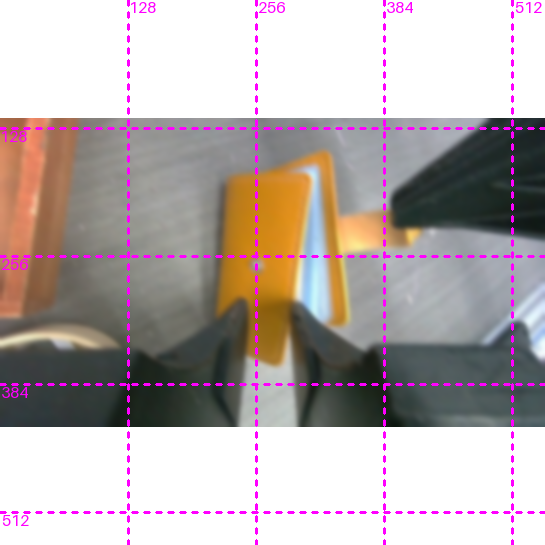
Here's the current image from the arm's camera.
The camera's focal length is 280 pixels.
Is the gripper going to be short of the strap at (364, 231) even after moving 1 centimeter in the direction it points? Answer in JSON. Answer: {"value": true}
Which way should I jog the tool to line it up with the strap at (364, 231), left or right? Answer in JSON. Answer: {"value": "right"}
